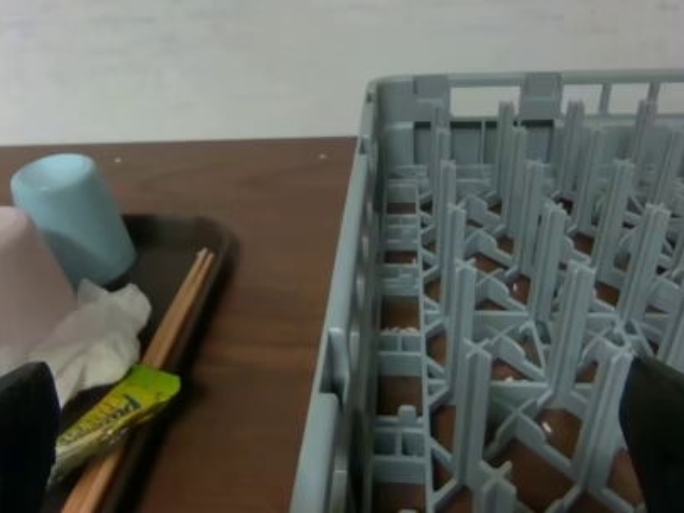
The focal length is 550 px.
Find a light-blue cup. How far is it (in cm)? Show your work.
Position in the image: (61, 191)
Edges: (40, 159), (112, 279)
Size in the image = √((112 − 40)² + (279 − 159)²) = 140 px
True size ≈ 10.0 cm
Distance = focal length × true size ÷ size in the image = 550 × 10.0 ÷ 140 = 39.3 cm
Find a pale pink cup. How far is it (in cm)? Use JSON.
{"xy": [4, 291], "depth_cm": 31.2}
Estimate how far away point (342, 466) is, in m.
0.177
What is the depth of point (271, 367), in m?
0.326
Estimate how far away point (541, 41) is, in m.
0.553
